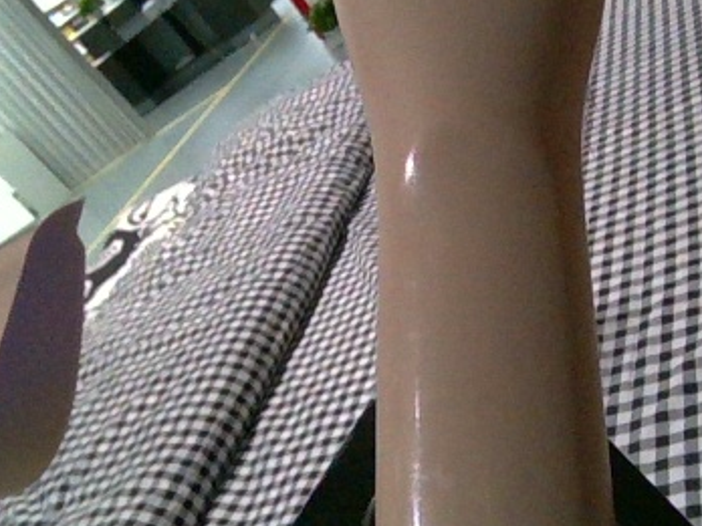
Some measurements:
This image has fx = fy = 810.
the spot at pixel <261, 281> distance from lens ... 43.1 inches
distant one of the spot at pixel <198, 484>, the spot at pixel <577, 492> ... the spot at pixel <198, 484>
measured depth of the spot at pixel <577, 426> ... 2.9 inches
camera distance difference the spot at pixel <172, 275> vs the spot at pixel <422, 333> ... 49.0 inches
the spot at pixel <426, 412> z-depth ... 3.0 inches
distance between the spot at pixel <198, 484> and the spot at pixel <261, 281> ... 12.5 inches
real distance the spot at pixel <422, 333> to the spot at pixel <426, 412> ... 0.3 inches
